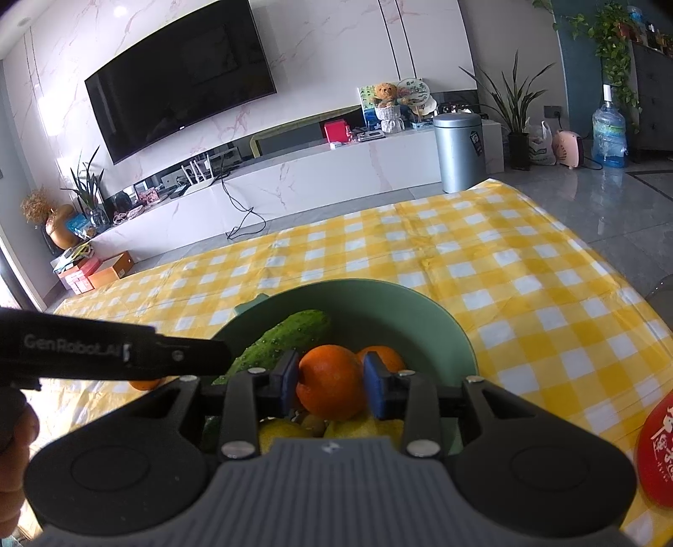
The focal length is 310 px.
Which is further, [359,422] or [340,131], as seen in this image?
[340,131]

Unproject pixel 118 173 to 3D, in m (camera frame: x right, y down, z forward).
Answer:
(-1.529, -0.785, 1.786)

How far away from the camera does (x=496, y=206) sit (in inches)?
17.55

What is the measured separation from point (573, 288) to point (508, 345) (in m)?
0.121

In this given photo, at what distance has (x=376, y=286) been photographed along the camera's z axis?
24.2 cm

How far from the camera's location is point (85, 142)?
1580mm

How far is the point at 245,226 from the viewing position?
177.8 cm

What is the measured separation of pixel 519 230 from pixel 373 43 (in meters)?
1.651

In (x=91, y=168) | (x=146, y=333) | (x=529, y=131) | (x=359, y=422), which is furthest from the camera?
(x=91, y=168)

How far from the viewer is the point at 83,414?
29.5 cm

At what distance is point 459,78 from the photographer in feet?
4.935

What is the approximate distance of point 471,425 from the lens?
0.070 metres

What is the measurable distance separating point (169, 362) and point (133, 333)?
21 mm

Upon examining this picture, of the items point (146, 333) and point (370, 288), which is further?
point (370, 288)

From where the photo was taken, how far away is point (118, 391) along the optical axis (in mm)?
321

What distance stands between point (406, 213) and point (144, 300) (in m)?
0.488

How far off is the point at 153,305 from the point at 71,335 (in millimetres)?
462

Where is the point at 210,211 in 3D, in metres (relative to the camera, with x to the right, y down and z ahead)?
(-0.711, -0.421, 1.721)

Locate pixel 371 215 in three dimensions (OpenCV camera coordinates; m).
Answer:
(0.068, -0.118, 0.534)

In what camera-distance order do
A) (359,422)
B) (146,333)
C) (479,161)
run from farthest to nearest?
(479,161) > (359,422) > (146,333)

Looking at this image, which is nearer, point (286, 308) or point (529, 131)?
point (286, 308)

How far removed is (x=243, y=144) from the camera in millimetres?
1765

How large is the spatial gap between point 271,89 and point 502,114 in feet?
4.469
